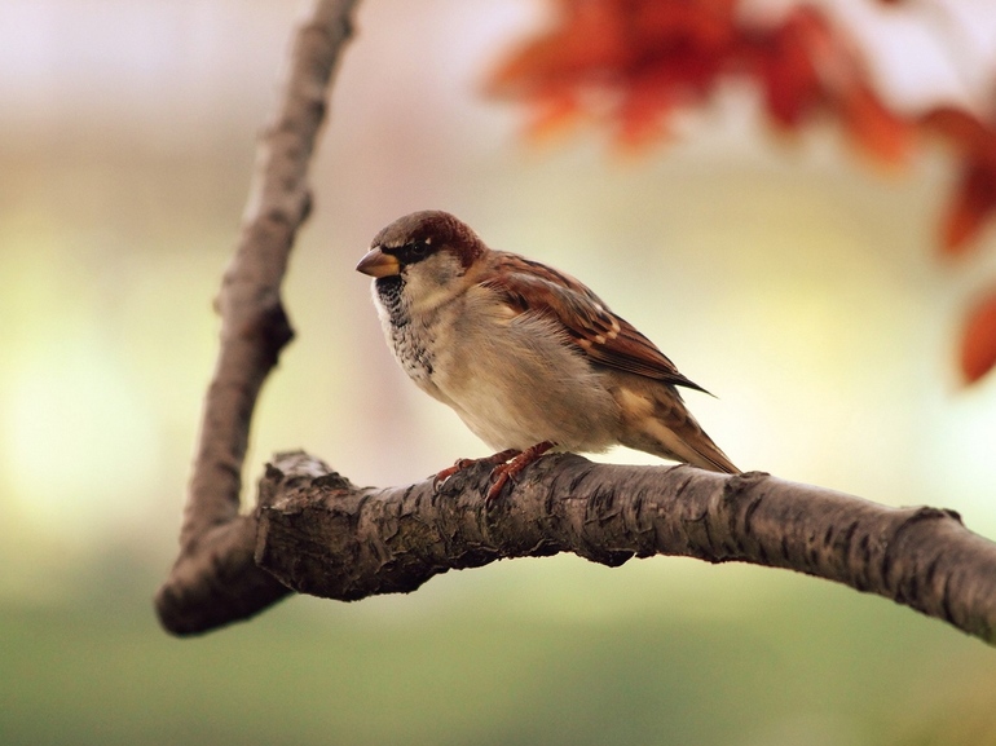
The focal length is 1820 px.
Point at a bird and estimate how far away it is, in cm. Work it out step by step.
Pixel: (524, 352)
Edges: (366, 254), (734, 473)
Span in pixels = √((734 − 366)² + (473 − 254)²) = 428 px
Actual span ≈ 12.8 cm
Depth = focal length × actual span / span in pixels = 1820 × 12.8 / 428 = 54.4 cm
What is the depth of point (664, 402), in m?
0.551
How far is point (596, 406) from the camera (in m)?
0.538
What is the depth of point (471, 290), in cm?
54.9
